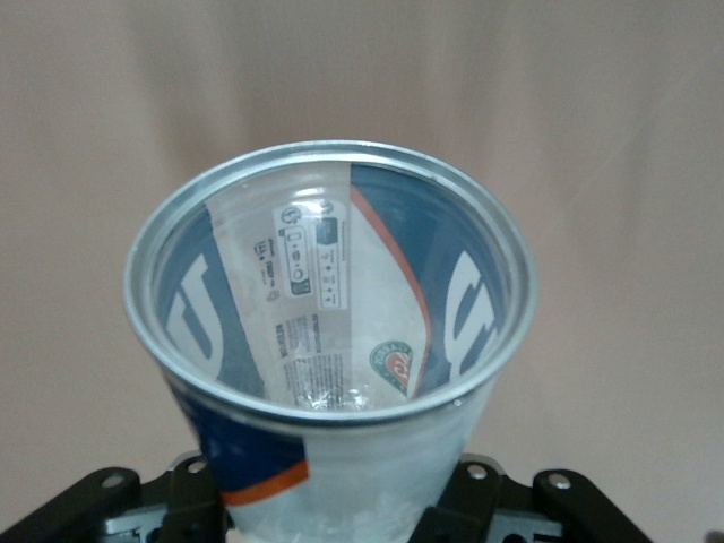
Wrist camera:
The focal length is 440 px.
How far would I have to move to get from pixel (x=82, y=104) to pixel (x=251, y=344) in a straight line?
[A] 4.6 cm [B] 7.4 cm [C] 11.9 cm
[C]
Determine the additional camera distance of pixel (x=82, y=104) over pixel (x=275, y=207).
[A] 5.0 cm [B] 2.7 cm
[A]
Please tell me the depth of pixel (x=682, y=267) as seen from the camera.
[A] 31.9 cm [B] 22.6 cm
[B]
